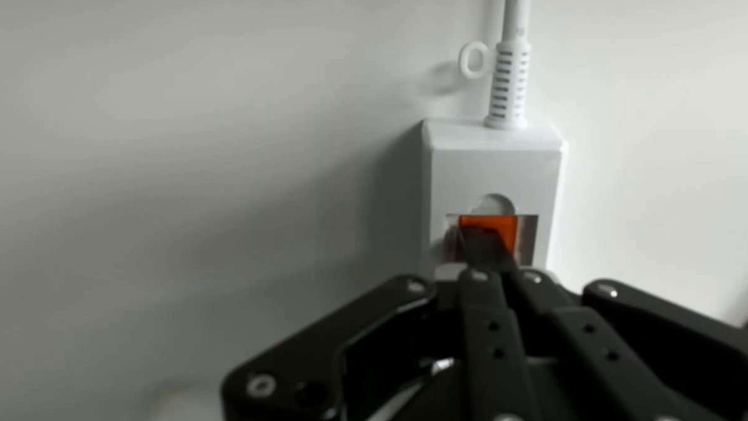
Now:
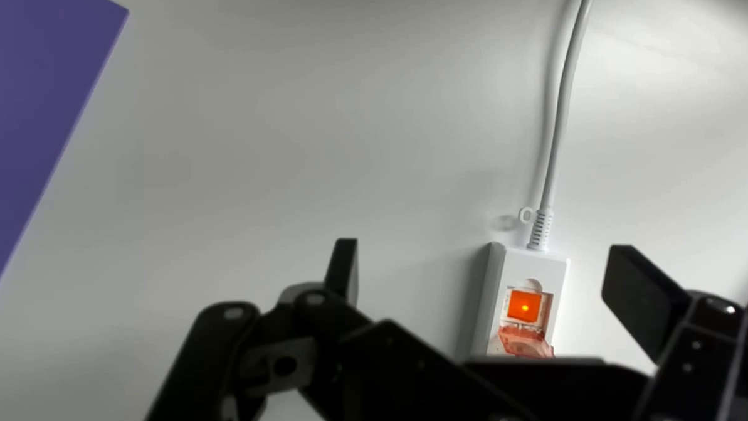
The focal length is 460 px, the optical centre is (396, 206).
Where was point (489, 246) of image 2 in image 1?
[418, 132]
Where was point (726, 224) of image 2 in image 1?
out of view
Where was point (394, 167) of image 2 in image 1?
[204, 20]
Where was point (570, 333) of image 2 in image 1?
[583, 248]
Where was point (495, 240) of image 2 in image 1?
[430, 115]
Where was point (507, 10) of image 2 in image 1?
out of view
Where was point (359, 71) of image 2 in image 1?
out of view
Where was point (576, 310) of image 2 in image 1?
[591, 212]
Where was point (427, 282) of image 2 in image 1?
[329, 211]
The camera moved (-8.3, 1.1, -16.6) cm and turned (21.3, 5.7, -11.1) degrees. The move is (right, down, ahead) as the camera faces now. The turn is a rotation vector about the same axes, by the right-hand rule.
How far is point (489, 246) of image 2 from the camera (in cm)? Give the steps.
In image 1: (418, 132)
Lens distortion: small
With the camera's turn undone = (418, 132) rotated by (-21.3, -5.7, 11.1) degrees = (369, 305)
Shift in x = 369 - 489 = -120 px
Pixels from centre = 369 - 396 = -27 px
Depth = (focal length · move right - pixels from centre · move ahead) / shift = (460 · (-8.3) - (-27) · (-16.6)) / (-120) = (-3818 - 448.2) / (-120) = -4266.2 / (-120) = 35.6 cm
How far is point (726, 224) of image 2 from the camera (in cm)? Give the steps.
In image 1: out of view, so can't triangulate
Estimated depth ≈ 35.9 cm
